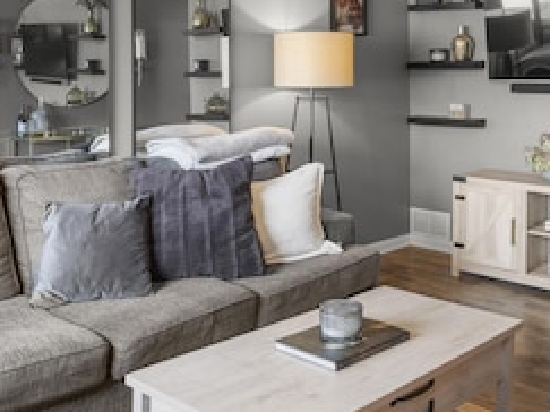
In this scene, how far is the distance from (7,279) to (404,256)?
2.96 metres

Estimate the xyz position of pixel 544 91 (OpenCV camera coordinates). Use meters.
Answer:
(1.74, -0.73, 4.63)

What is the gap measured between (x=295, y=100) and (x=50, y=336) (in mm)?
2502

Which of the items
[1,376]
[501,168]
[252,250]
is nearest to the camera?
[1,376]

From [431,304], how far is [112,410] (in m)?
1.09

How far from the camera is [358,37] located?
4967 mm

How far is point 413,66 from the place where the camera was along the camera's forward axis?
17.3ft

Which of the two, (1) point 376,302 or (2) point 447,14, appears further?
(2) point 447,14

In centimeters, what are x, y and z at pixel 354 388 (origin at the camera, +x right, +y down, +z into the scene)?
(21, 45, 194)

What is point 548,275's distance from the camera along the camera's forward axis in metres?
4.34

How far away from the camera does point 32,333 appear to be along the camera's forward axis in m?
2.50

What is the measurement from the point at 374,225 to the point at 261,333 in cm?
301

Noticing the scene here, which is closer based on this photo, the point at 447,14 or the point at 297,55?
the point at 297,55

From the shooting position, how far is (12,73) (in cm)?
339

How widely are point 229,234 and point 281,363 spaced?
1.08 meters

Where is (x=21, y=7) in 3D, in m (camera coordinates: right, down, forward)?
(-1.09, -0.87, 3.40)

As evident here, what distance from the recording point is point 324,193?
16.0 ft

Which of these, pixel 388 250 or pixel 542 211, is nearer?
pixel 542 211

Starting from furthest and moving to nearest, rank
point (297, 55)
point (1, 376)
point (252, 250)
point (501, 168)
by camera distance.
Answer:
point (501, 168) > point (297, 55) > point (252, 250) > point (1, 376)

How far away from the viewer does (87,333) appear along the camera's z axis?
254 cm

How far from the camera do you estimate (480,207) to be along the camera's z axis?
179 inches

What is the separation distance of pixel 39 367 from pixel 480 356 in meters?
1.30

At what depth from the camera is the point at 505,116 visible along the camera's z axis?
488 cm
